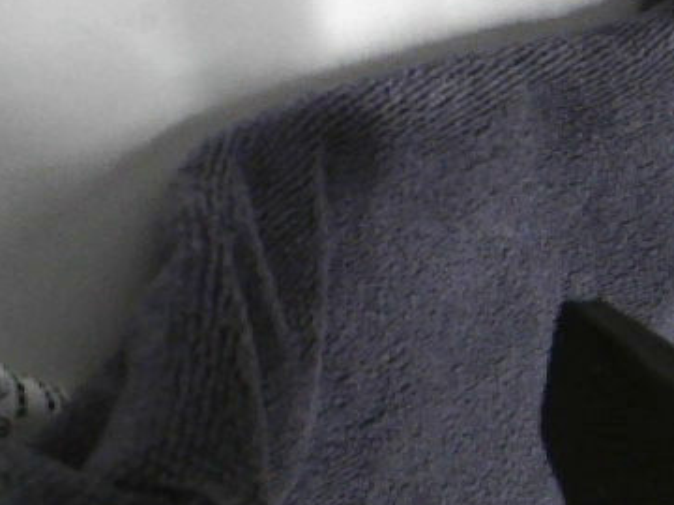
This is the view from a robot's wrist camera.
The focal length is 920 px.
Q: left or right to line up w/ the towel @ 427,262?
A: right
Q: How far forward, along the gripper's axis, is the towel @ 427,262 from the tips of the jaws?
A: 54 mm
